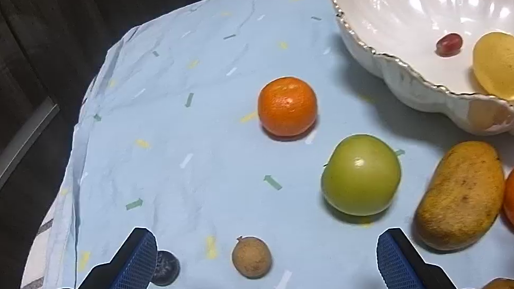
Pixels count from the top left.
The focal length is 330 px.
Q: Which sits closer to the frame's right border: the mango or the green apple?
A: The mango
Q: If a person looks straight into the lens, is the green apple on their left side relative to the mango?
A: No
